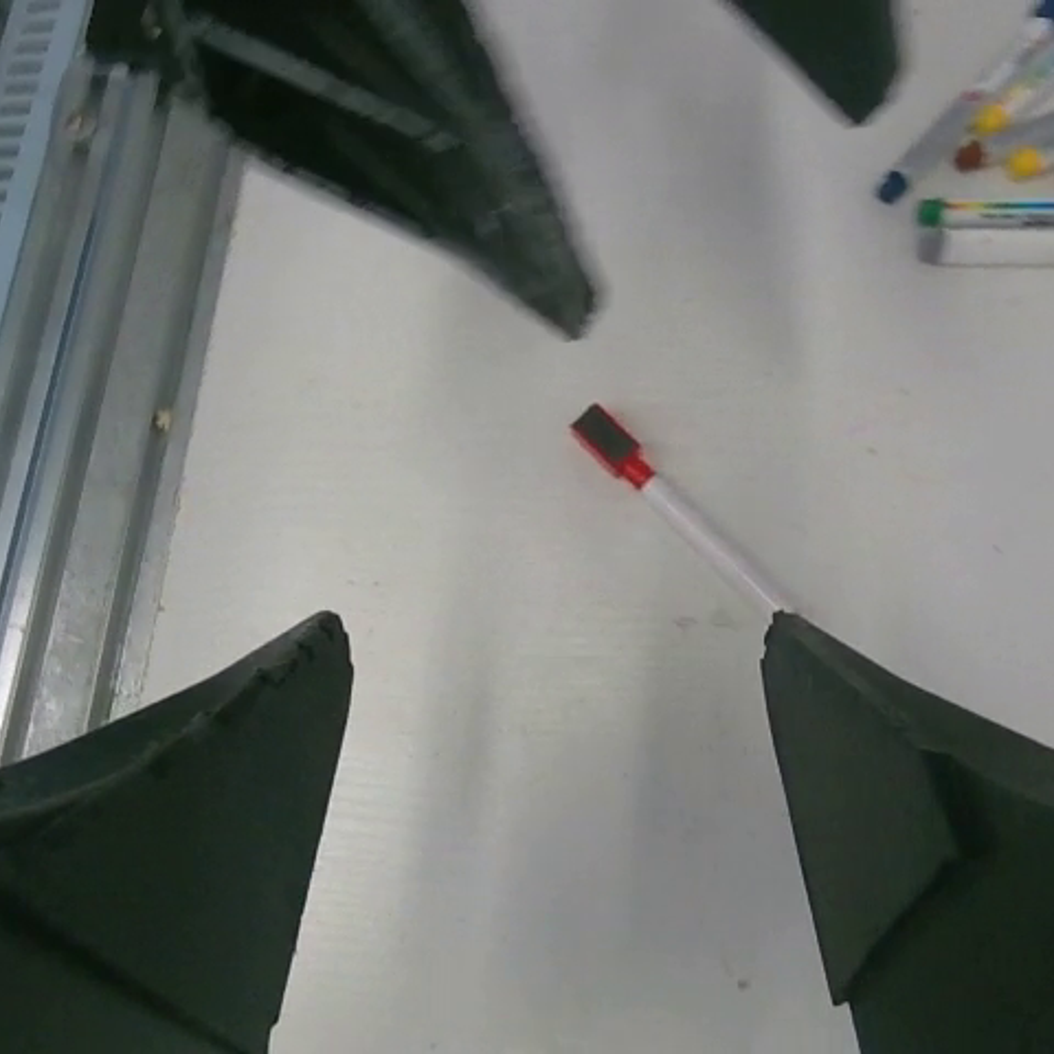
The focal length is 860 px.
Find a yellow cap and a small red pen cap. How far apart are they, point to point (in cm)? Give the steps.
Yellow cap: pixel (1024, 165), depth: about 32.0 cm
Small red pen cap: pixel (598, 429), depth: about 30.1 cm
Gap in the image plane: about 19.2 cm
Depth gap = 32.0 - 30.1 = 1.9 cm
Total distance = sqrt(gap in the image plane^2 + depth gap^2) = sqrt(19.2^2 + 1.9^2) = 19.3 cm
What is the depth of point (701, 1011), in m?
0.26
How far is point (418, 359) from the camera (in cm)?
32.4
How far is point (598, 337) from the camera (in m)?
0.32
